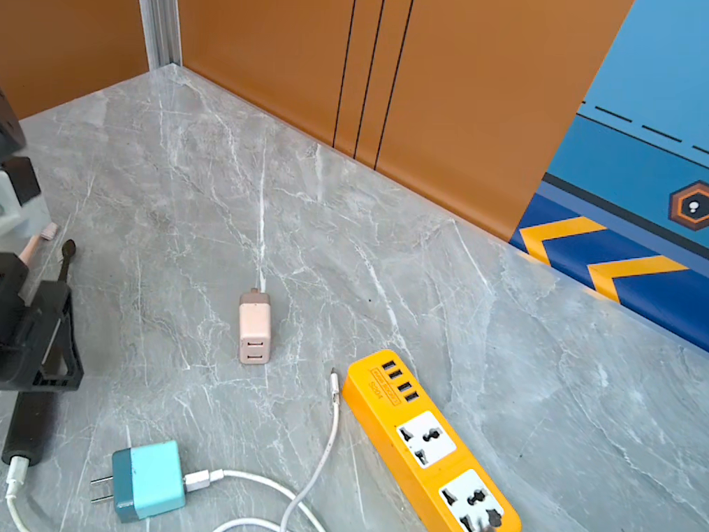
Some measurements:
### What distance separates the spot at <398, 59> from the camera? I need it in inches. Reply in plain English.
The distance between the lens and the spot at <398, 59> is 23.1in.

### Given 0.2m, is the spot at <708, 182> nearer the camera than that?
no

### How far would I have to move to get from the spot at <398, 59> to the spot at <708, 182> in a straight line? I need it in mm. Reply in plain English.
The direct distance between the spot at <398, 59> and the spot at <708, 182> works out to 335mm.

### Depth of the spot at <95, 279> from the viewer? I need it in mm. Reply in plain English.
From where the picture was taken, the spot at <95, 279> is about 435mm away.

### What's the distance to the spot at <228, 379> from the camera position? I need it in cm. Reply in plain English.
The camera is separated from the spot at <228, 379> by 38.7cm.

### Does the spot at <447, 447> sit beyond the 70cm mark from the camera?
no

